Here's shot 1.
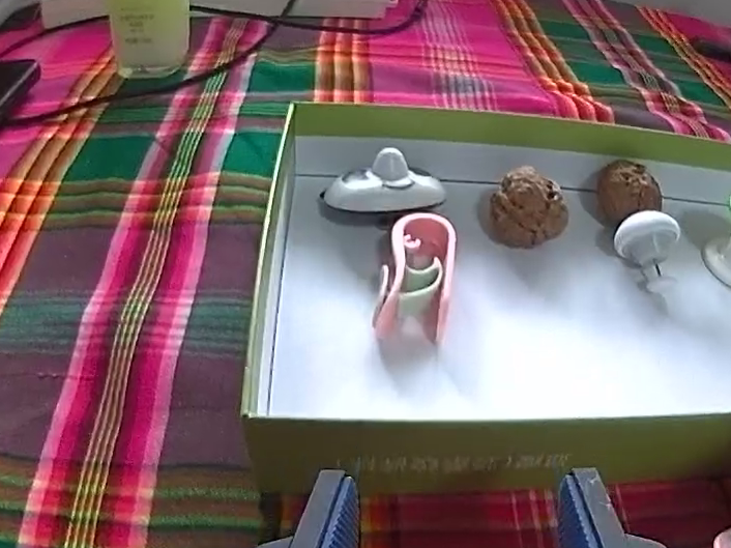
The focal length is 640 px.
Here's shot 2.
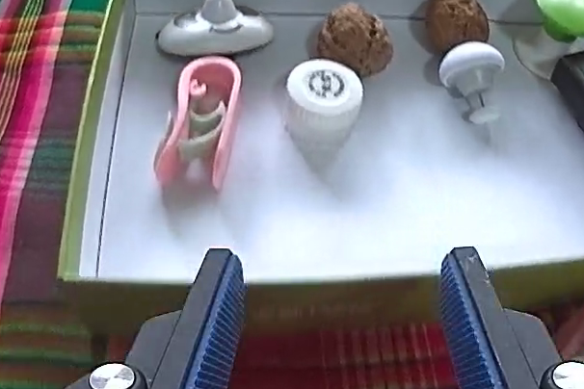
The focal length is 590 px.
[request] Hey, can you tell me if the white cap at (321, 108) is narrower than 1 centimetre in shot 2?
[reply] No.
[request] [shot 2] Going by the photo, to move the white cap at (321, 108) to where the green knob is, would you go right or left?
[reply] Right.
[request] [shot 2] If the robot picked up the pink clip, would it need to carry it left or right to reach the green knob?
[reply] Right.
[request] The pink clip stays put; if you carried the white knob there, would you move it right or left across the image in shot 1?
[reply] Left.
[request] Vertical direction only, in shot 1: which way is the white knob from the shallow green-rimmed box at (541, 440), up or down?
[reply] Up.
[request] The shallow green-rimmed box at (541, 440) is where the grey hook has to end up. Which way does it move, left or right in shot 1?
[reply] Right.
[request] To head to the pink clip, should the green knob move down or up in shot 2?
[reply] Down.
